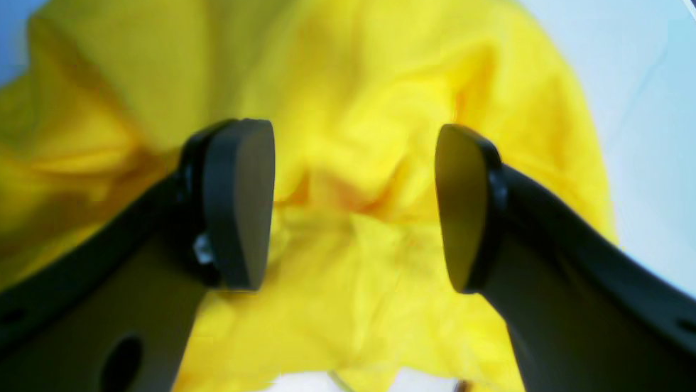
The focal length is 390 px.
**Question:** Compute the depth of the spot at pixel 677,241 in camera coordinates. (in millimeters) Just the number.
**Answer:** 385

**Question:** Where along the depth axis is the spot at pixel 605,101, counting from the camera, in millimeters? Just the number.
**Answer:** 334

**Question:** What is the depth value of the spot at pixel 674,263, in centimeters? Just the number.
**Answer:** 38.4

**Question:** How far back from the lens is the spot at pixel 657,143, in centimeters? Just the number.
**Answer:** 36.6

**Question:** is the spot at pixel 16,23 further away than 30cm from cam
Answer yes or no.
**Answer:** No

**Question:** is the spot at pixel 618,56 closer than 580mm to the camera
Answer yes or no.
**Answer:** Yes

